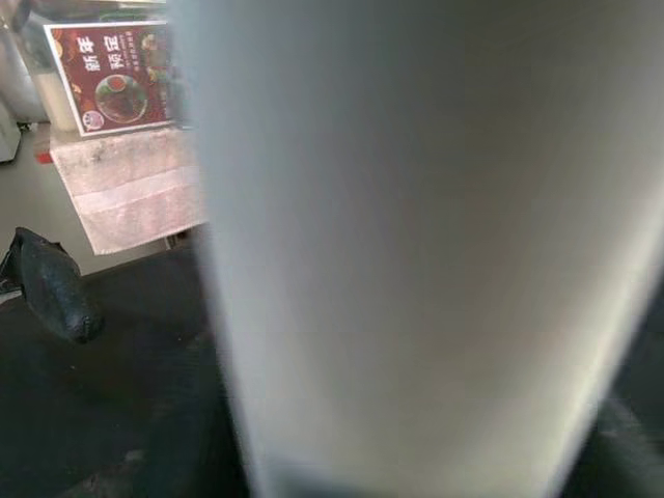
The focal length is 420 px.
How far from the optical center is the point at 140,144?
0.688 m

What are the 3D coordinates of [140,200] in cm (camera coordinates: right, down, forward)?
(-32.9, -7.7, 72.1)

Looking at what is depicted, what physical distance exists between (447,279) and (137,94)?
0.742 metres

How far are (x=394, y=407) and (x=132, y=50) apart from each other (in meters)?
0.738

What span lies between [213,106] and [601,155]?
0.041 m

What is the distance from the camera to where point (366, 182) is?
46mm

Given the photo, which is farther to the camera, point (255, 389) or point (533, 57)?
point (255, 389)

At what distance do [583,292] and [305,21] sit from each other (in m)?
0.044

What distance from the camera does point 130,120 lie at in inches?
26.72

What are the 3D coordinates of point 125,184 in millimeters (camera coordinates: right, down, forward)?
(-345, -103, 697)

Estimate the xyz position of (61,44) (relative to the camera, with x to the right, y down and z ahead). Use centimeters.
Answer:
(-38.3, -28.6, 59.2)

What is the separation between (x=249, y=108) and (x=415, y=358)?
0.121 ft

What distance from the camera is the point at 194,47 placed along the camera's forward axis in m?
0.042

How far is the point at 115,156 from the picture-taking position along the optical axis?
67.4 centimetres

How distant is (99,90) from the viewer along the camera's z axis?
2.095 ft

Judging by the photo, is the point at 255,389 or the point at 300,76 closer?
the point at 300,76

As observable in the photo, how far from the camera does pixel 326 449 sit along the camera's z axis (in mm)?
63

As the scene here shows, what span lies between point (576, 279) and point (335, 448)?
0.041m

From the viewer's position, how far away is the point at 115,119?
66.6 centimetres

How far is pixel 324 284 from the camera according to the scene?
2.04 inches
